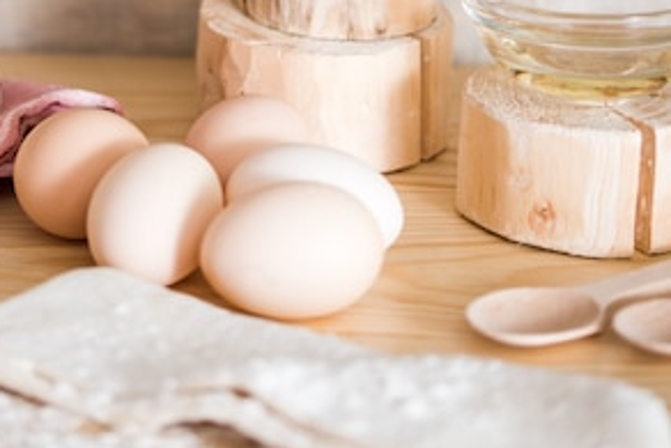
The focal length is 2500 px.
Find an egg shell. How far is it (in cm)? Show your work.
Location: (292, 251)
Endpoints: (201, 258), (382, 244)
Size in pixels = √((382 - 201)² + (258 - 244)²) = 182 px
Physical size ≈ 5.6 cm
Depth = focal length × physical size / size in pixels = 2500 × 5.6 / 182 = 76.9 cm
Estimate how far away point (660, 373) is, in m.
0.767
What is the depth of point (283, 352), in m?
0.743
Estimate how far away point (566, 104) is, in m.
0.848
